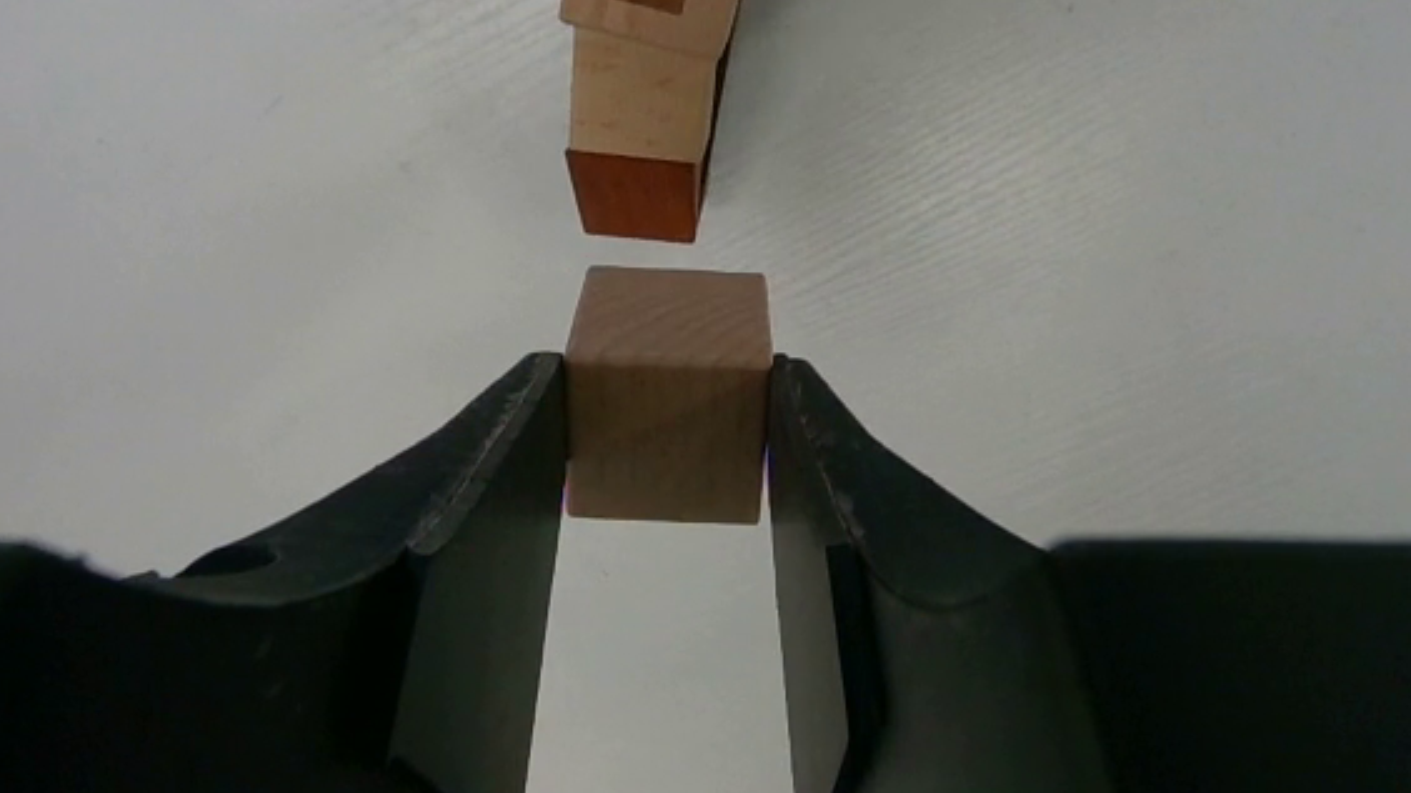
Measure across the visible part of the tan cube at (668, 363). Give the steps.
Physical size ≈ 3.9 cm
Edge pixels: (664, 518), (671, 270)
Size in pixels = sqrt((671 - 664)^2 + (518 - 270)^2) = 248 px
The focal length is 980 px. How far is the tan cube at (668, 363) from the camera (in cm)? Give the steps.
Distance from the camera = focal length * physical size / size in pixels = 980 * 3.9 / 248 = 15.4 cm
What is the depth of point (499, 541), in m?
0.10
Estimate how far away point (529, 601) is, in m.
0.12
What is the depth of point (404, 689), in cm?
6.9
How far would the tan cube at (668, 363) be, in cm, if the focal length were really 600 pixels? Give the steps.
Distance from the camera = focal length * physical size / size in pixels = 600 * 3.9 / 248 = 9.4 cm
